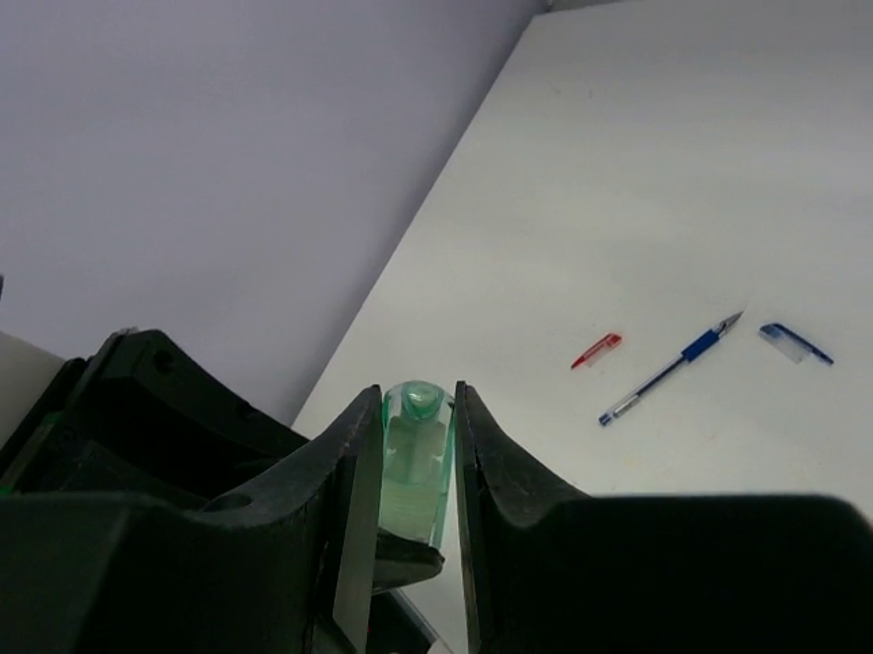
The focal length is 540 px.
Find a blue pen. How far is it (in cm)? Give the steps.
Pixel: (723, 327)
Endpoints: (601, 422), (741, 314)
Apparent span = sqrt((741 - 601)^2 + (422 - 314)^2) = 177 px
True span ≈ 13.5 cm
Depth = focal length * true span / apparent span = 540 * 13.5 / 177 = 41.2 cm
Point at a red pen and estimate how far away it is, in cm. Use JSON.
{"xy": [610, 341], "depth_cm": 46.9}
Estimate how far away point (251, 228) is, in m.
0.645
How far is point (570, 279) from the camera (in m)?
0.525
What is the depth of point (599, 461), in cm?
43.3
